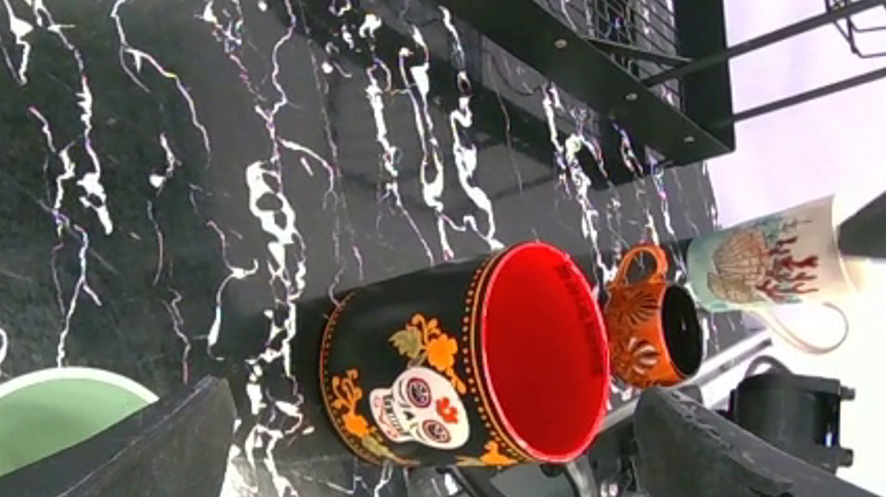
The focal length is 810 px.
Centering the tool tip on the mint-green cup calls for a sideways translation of 0.13 metres left.
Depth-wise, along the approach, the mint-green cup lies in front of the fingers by 0.06 metres.
